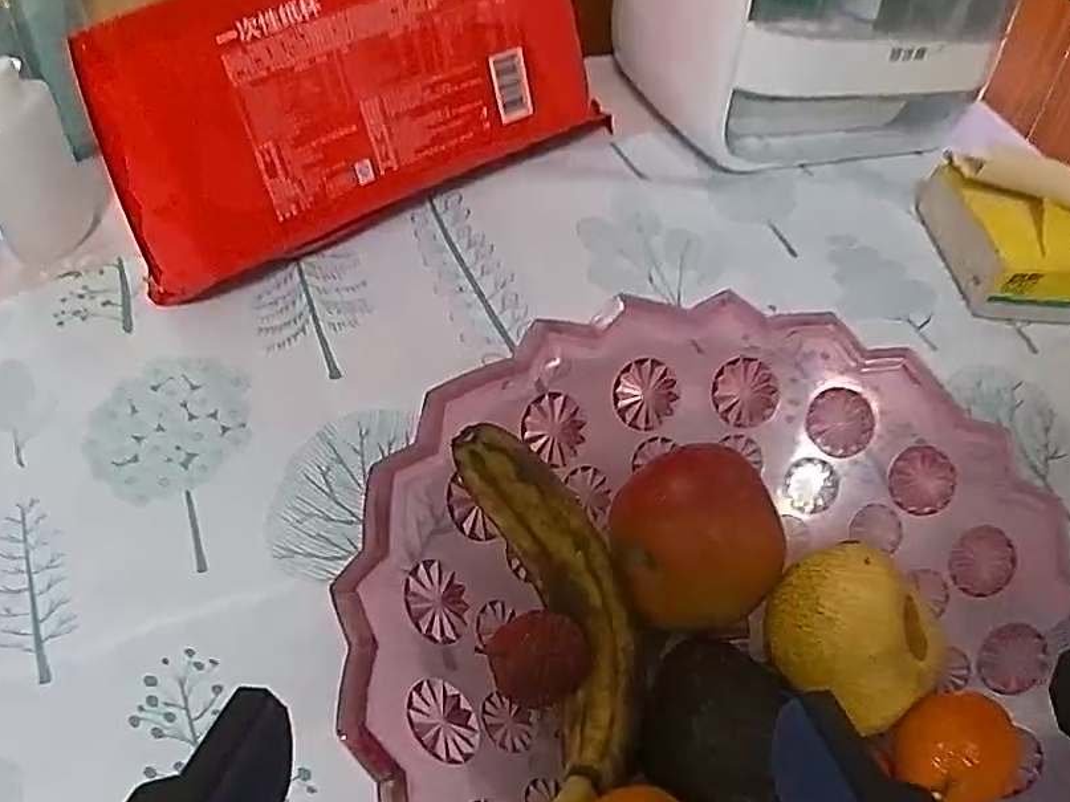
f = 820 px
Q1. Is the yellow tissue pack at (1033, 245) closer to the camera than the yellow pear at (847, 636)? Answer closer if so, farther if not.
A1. farther

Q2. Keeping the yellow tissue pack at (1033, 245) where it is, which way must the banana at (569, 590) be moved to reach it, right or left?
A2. right

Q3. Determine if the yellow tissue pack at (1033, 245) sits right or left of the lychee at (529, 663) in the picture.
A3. right

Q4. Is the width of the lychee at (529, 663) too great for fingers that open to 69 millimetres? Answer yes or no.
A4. no

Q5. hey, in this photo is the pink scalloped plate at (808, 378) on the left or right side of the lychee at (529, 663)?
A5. right

